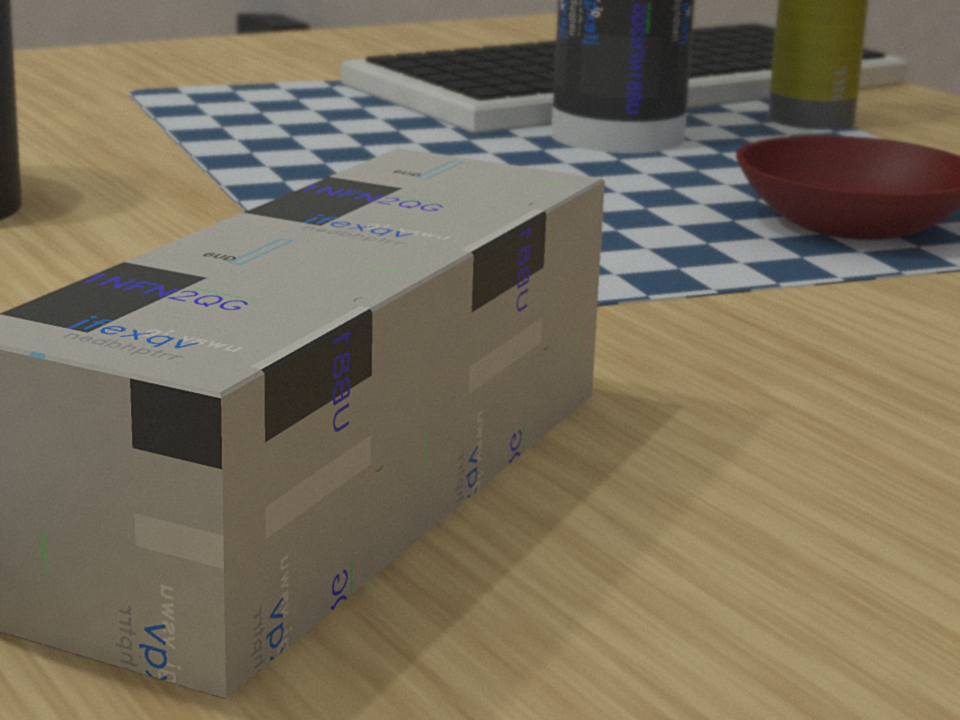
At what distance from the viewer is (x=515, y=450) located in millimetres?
504

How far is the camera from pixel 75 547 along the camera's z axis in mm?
385

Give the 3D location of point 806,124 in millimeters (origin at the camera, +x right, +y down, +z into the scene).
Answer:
(167, -120, 918)

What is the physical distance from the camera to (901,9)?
3225 mm

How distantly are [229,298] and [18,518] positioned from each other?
68 millimetres

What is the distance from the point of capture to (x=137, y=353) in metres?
0.376

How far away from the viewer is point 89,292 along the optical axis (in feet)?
1.354

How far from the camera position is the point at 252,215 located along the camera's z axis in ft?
1.570

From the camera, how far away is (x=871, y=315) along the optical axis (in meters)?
0.640

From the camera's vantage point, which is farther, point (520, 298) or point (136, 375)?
point (520, 298)

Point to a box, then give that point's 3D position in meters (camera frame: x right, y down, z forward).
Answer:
[283,406], at (-0.041, 0.010, 0.379)

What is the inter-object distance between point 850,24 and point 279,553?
60.0 cm

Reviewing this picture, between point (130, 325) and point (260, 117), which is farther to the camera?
point (260, 117)

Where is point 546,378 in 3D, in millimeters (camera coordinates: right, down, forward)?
(19, 5, 515)

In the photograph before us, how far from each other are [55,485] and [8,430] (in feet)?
0.051

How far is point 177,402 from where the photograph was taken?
361 millimetres

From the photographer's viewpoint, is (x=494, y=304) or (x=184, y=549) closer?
(x=184, y=549)
